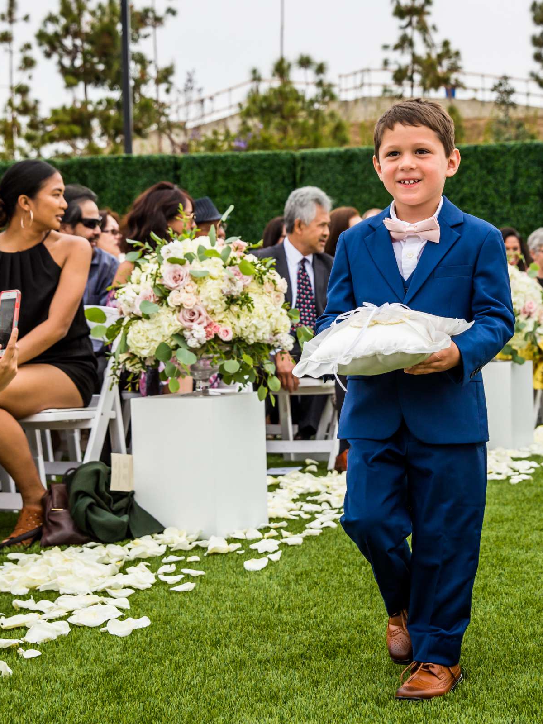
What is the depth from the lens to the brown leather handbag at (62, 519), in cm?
416.0
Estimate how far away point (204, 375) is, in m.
4.289
